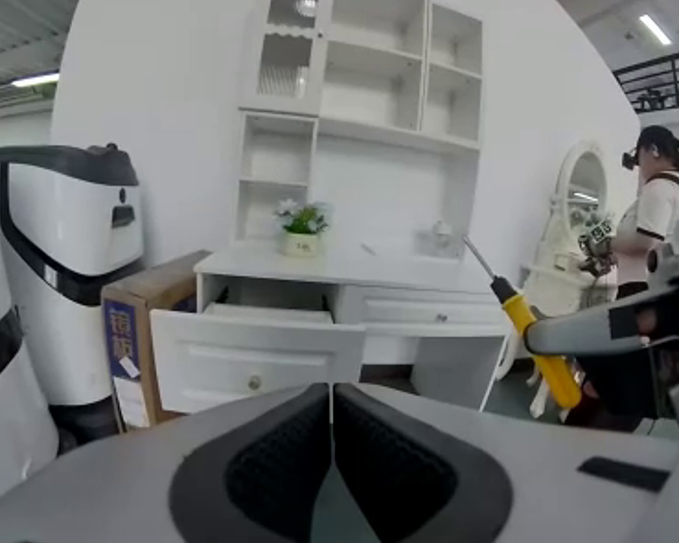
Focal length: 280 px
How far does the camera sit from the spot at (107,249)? about 739 millimeters
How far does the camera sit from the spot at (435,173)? about 1293 millimeters
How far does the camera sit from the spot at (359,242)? about 1309 millimeters
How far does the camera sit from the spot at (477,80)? about 989 millimeters
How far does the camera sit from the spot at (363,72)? about 1110 millimeters
